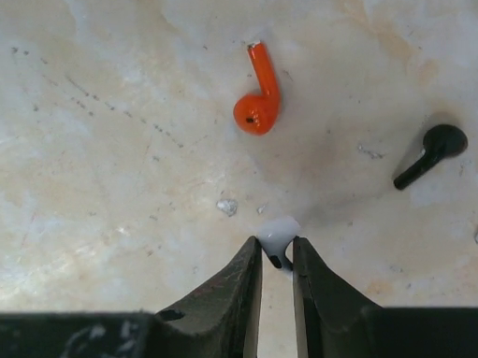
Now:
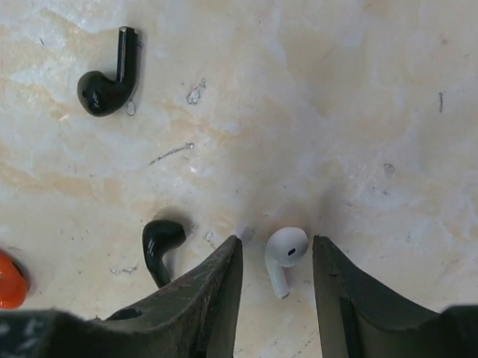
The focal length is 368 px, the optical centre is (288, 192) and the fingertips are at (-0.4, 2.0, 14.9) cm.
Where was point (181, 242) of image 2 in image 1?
[456, 155]
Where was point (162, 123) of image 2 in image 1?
out of view
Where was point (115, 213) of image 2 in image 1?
[408, 95]
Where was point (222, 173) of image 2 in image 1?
out of view
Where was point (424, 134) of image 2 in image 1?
out of view
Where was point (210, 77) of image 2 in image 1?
out of view
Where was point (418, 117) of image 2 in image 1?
out of view
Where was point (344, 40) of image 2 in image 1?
out of view
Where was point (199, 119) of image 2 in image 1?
out of view
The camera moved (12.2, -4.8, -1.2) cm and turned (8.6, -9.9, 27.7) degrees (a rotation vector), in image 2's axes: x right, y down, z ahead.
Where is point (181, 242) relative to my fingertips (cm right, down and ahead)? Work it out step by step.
In image 1: (456, 155)
Lens distortion: small
Corrected for the turn = (456, 155) rotated by (-8.6, 9.9, -27.7) degrees = (506, 112)
Shift in x = 506 - 181 = 325 px
Pixels from centre = 506 - 288 = 218 px
Depth = (focal length * move right - pixels from centre * move ahead) / shift = (368 * 12.2 - 218 * (-1.2)) / 325 = (4489.6 - (-261.6)) / 325 = 4751.2 / 325 = 14.6 cm
Right of the camera = (x - centre x) * depth / focal length = (181 - 288) * 14.6 / 368 = -4.2 cm
Down from the camera = (y - centre y) * depth / focal length = (242 - 192) * 14.6 / 368 = 2.0 cm
Offset = (right, down, depth) - fingertips = (-4.2, 2.0, 14.6) - (-0.4, 2.0, 14.9) = (-3.8, 0.0, -0.3) cm
Between the fingers? maybe
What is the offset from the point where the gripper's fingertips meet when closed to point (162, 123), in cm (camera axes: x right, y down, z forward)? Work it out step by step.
In image 1: out of view, so can't triangulate
Estimated depth: about 13.8 cm
Right of the camera = (x - centre x) * depth / focal length = (162 - 288) * 13.8 / 368 = -4.7 cm
Down from the camera = (y - centre y) * depth / focal length = (123 - 192) * 13.8 / 368 = -2.6 cm
Offset = (right, down, depth) - fingertips = (-4.7, -2.6, 13.8) - (-0.4, 2.0, 14.9) = (-4.3, -4.6, -1.1) cm
Between the fingers? no
